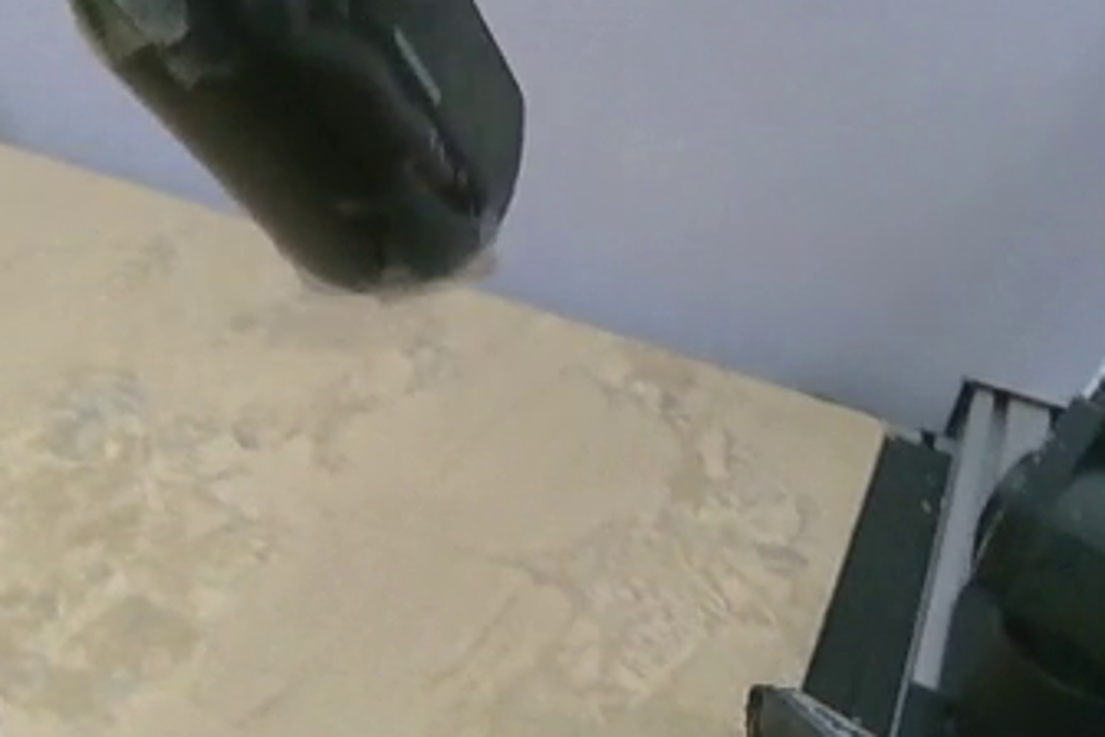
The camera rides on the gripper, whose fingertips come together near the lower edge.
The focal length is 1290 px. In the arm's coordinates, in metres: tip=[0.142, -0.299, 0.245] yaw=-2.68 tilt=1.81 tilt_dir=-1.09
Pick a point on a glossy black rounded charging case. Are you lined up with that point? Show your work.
Glossy black rounded charging case: pixel (317, 34)
Going straight down, the gripper lands: below the picture
Offset right in the picture ≈ -0.008 m
Offset up in the picture ≈ 0.001 m
Picture right, in the arm's axes = (cos(yaw), sin(yaw)) = (cos(-2.68), sin(-2.68)) = (-0.895, -0.445)
Picture up, in the arm's axes = (-sin(yaw), cos(yaw)) = (0.445, -0.895)
Move = offset right × picture right + offset up × picture up = -0.008 × (-0.895, -0.445) + 0.001 × (0.445, -0.895) = (0.008, 0.003) m
New position = tip + move = (0.142, -0.299) + (0.008, 0.003) = (0.150, -0.296) m
Distance to move = √(0.008² + 0.003²) = 0.009 m
Lined up (within 0.02 m)? 0.009 < 0.02, so yes
